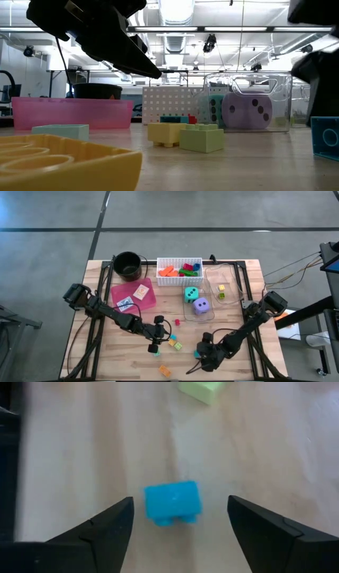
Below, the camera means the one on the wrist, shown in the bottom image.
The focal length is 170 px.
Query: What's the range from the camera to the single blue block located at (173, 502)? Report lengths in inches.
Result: 4.1 inches
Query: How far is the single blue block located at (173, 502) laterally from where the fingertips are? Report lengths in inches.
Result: Left by 0.3 inches
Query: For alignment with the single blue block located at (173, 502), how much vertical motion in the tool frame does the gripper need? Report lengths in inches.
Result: Up by 0.2 inches
